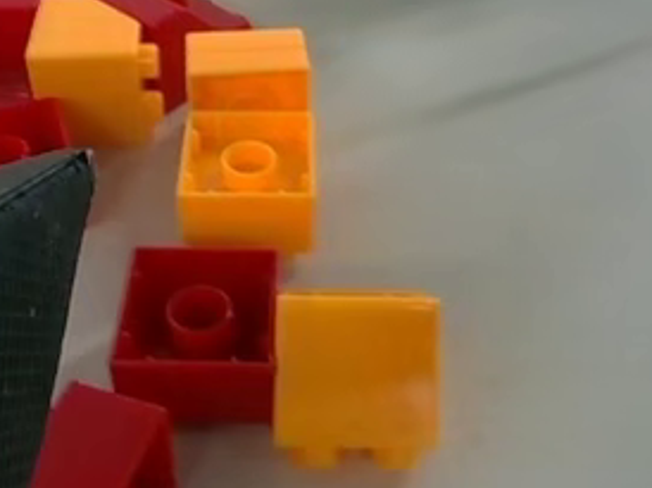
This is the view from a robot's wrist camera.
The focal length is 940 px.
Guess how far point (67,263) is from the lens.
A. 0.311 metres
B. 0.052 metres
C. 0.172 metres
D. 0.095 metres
D. 0.095 metres
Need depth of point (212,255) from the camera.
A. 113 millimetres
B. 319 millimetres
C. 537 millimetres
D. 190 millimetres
D. 190 millimetres
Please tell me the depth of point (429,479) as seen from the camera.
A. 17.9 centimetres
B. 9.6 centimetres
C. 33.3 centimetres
A. 17.9 centimetres
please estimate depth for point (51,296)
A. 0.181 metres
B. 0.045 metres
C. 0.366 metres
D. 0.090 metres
D. 0.090 metres
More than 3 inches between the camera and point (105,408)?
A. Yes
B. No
A. Yes
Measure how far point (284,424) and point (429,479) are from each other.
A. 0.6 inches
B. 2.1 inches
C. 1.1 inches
C. 1.1 inches
